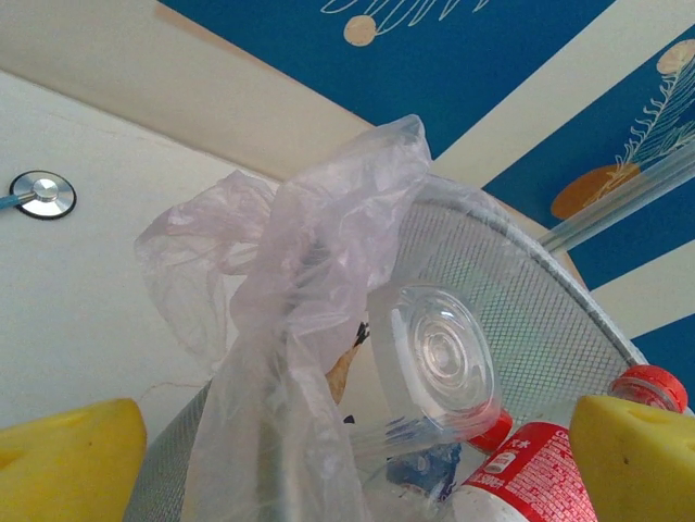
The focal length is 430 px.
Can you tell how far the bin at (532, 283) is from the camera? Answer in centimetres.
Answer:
approx. 24.0 centimetres
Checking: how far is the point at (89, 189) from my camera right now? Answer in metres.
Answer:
approx. 0.394 metres
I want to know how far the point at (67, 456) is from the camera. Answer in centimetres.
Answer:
approx. 7.2 centimetres
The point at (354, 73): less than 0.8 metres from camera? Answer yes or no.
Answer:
yes
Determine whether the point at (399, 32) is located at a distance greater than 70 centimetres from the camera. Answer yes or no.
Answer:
no
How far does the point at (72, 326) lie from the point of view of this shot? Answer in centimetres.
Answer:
approx. 32.1 centimetres
